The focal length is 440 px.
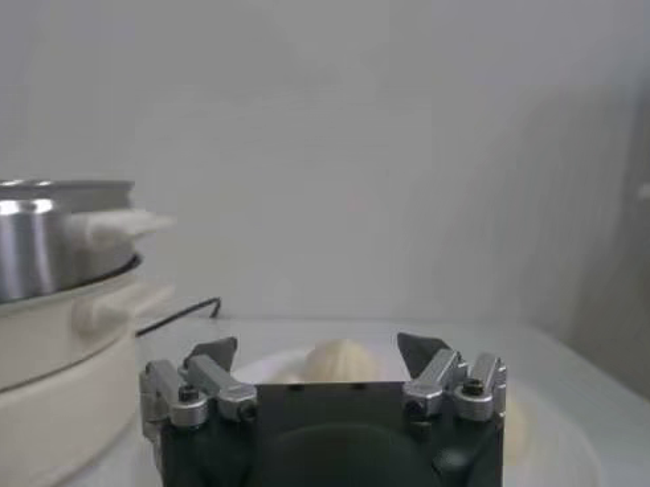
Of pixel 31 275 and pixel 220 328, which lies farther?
pixel 220 328

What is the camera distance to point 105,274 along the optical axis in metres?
0.317

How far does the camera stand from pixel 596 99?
65.9cm

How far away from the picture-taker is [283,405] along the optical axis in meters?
0.155

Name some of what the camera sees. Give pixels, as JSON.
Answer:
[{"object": "steamer", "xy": [7, 318]}, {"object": "baozi", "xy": [332, 359]}]

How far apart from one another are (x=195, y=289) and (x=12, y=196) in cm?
44.1

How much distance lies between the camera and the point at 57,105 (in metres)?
0.653

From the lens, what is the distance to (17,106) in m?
0.656

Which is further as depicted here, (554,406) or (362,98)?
(362,98)

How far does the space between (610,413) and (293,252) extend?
0.441 meters

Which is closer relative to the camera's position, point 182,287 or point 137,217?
point 137,217

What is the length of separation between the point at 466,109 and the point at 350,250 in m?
0.272

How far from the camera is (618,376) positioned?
71.8cm

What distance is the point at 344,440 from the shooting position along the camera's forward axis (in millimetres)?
132

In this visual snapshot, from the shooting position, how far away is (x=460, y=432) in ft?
0.475

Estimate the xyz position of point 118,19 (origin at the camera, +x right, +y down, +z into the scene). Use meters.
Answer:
(-0.305, -0.330, 0.632)

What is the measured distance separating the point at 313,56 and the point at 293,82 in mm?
47

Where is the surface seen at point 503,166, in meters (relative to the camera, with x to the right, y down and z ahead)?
(0.268, -0.116, 0.669)
